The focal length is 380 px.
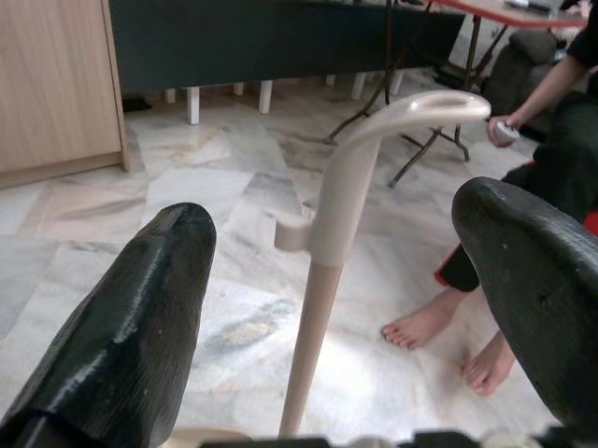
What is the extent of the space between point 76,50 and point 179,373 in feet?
4.015

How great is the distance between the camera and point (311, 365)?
0.274 meters

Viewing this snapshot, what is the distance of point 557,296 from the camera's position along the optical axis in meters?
0.065

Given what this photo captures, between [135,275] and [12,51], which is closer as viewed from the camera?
[135,275]

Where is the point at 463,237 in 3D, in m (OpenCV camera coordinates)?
(0.042, 0.005, 0.097)

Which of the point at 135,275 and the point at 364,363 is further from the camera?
the point at 364,363

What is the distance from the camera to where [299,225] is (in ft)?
0.650

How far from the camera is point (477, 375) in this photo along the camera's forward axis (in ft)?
2.822

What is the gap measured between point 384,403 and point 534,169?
61.3 centimetres

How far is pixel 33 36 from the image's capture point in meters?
0.955

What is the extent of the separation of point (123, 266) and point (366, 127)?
10.9 centimetres

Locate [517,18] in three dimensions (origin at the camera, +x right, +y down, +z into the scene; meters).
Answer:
(0.616, -0.570, 1.067)

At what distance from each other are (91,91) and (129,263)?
1248 mm

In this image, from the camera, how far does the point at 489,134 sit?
3.256 feet

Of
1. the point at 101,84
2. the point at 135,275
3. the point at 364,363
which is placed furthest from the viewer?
the point at 101,84

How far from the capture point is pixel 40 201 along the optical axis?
3.691ft

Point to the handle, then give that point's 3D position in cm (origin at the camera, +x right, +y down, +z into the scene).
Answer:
[327,243], at (1.5, 1.3, 19.7)

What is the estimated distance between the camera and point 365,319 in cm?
101.2
